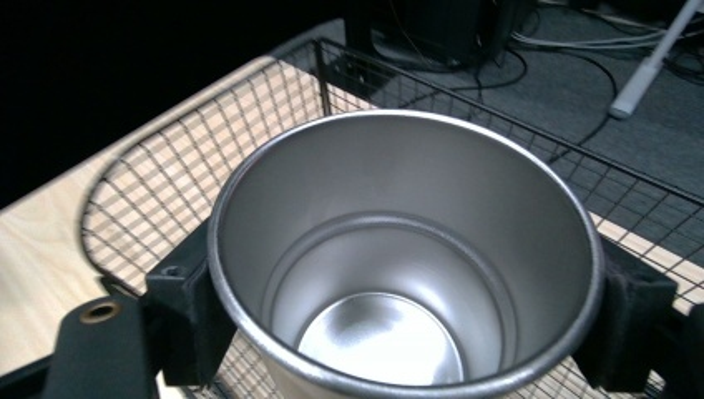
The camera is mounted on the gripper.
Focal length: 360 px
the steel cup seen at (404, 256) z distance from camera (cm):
10.7
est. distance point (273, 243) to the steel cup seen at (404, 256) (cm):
4.0
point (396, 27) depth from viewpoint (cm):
150.9
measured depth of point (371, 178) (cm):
9.7
